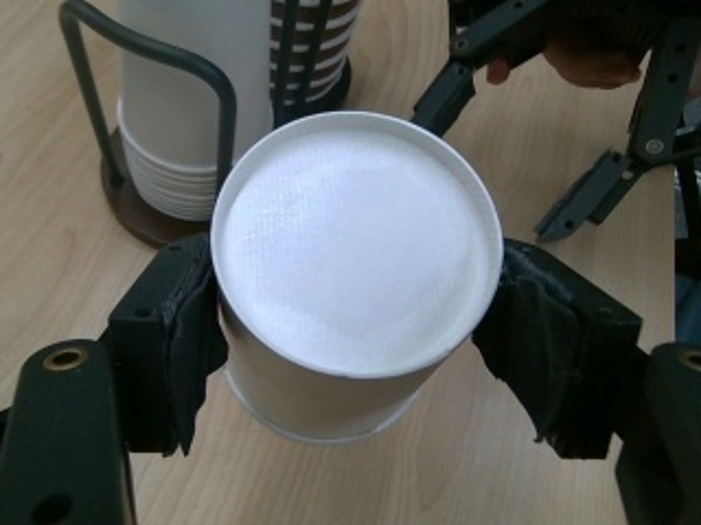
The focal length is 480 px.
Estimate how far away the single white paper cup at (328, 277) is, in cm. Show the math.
Physical span ~ 5.0 cm
Edges: (215, 277), (498, 277)
Apparent span = 498 - 215 = 283 px
Depth = focal length * physical span / apparent span = 480 * 5.0 / 283 = 8.5 cm
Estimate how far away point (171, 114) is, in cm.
19.6
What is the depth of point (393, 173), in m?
0.093
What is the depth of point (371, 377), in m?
0.079
